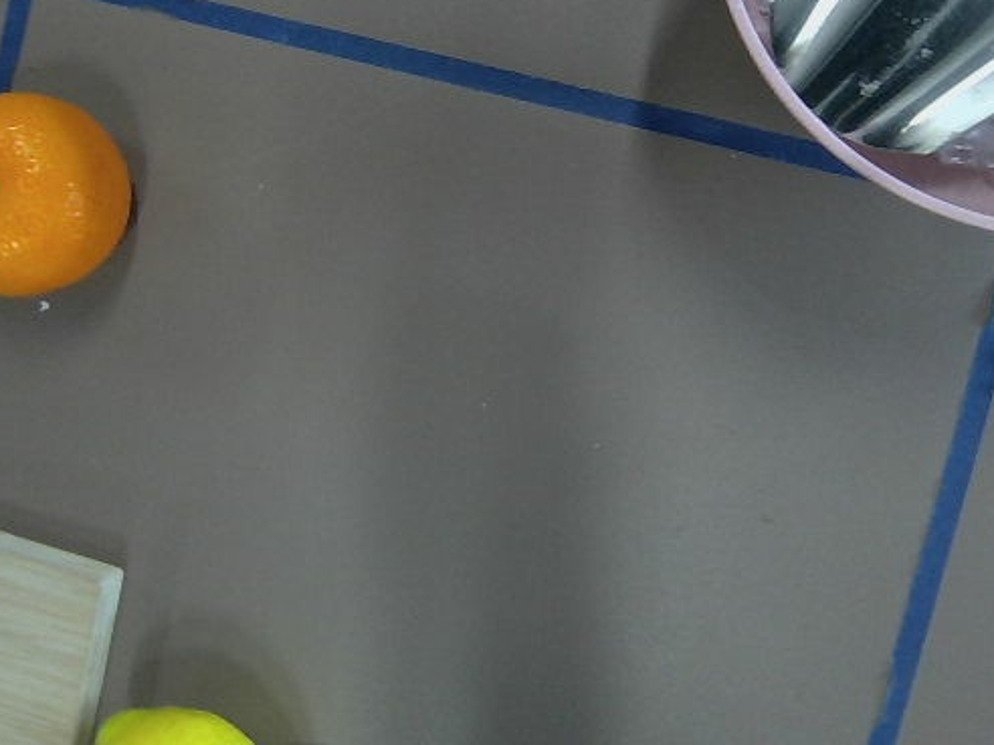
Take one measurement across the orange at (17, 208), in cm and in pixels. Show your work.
Physical span ≈ 7.5 cm
Endpoints: (17, 93), (17, 295)
Span in pixels = 295 - 93 = 202 px
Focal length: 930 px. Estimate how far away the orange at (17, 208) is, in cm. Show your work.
Distance from the camera = focal length * physical span / span in pixels = 930 * 7.5 / 202 = 34.5 cm
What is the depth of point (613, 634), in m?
0.37
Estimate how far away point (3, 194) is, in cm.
33.2
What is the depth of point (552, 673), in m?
0.38
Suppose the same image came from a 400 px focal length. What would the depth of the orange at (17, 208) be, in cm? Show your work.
Distance from the camera = focal length * physical span / span in pixels = 400 * 7.5 / 202 = 14.9 cm
